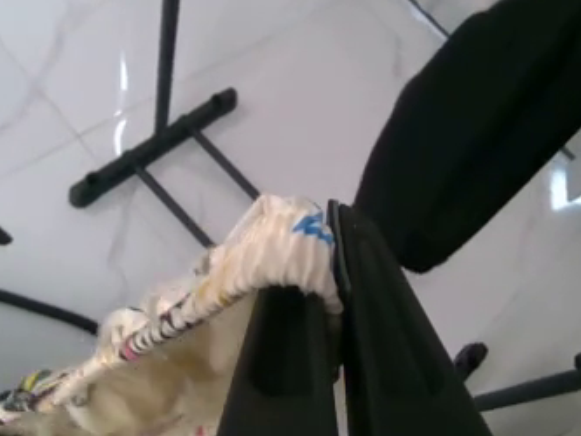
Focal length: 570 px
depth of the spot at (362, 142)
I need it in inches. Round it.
50 inches

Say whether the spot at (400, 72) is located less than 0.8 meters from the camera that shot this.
no

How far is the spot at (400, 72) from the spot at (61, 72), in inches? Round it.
30 inches

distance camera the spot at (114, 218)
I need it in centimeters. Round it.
105 centimeters

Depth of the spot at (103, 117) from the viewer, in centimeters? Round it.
113 centimeters

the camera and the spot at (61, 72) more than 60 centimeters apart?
yes

